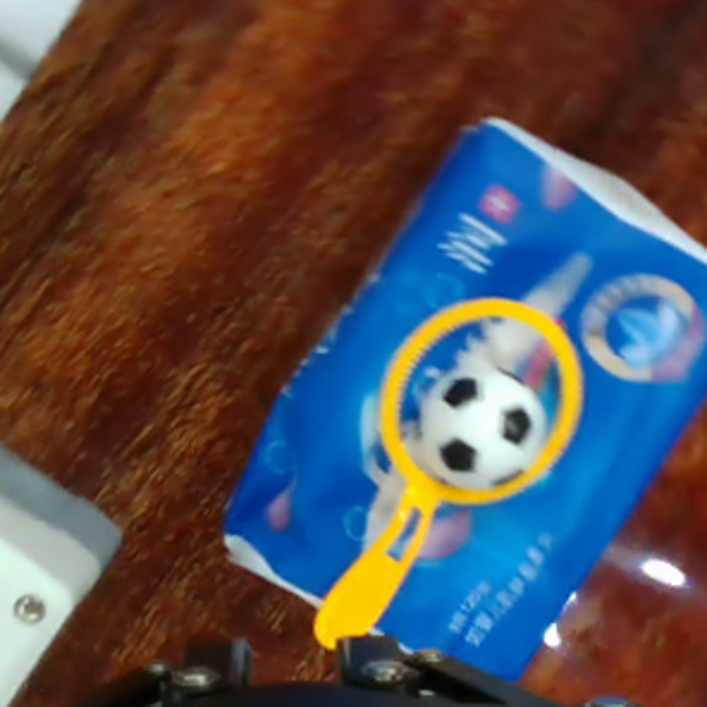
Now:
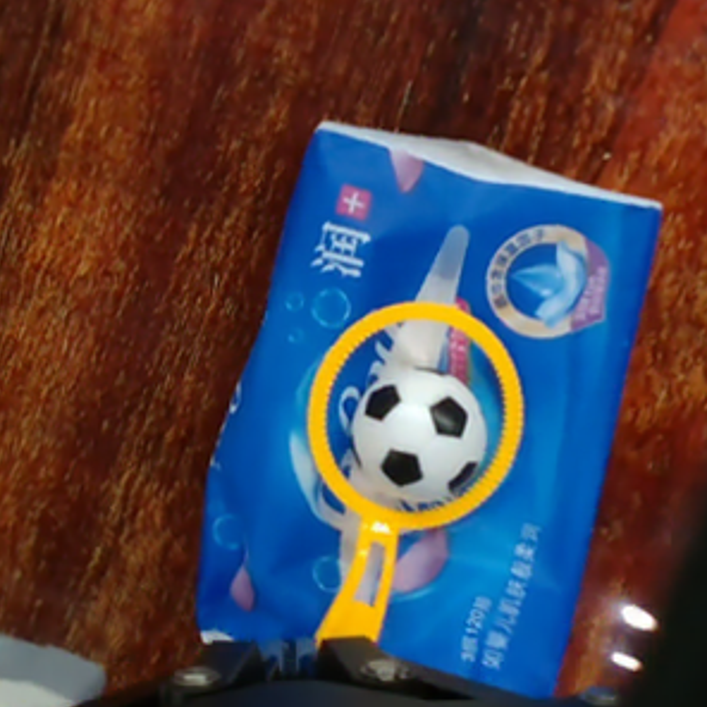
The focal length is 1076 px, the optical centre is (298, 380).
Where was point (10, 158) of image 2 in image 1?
[184, 39]
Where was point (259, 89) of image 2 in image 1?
[438, 52]
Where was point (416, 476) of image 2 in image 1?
[469, 467]
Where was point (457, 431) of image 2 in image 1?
[518, 438]
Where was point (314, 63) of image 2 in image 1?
[498, 45]
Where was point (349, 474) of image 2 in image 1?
[405, 440]
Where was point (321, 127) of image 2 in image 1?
[491, 121]
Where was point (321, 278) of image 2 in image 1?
[443, 262]
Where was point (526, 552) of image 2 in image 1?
[536, 557]
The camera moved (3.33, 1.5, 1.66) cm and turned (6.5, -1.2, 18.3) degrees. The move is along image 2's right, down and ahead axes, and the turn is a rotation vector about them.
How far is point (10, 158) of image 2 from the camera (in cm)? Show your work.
In image 1: (184, 39)
Lens distortion: small
With the camera's turn undone = (184, 39) rotated by (-6.5, 1.2, -18.3) degrees = (130, 215)
Parallax in x = 130 - 10 = 120 px
Pixels from centre = 130 - 298 = -168 px
Depth = (focal length · move right - pixels from centre · move ahead) / parallax = (1076 · 3.33 - (-168) · 1.66) / 120 = (3583.08 - (-278.88)) / 120 = 3861.96 / 120 = 32.2 cm
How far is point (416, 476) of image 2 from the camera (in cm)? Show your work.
In image 1: (469, 467)
Lens distortion: small
With the camera's turn undone = (469, 467) rotated by (-6.5, 1.2, -18.3) degrees = (533, 527)
Parallax in x = 533 - 416 = 117 px
Pixels from centre = 533 - 298 = 235 px
Depth = (focal length · move right - pixels from centre · move ahead) / parallax = (1076 · 3.33 - 235 · 1.66) / 117 = (3583.08 - 390.1) / 117 = 3192.98 / 117 = 27.3 cm
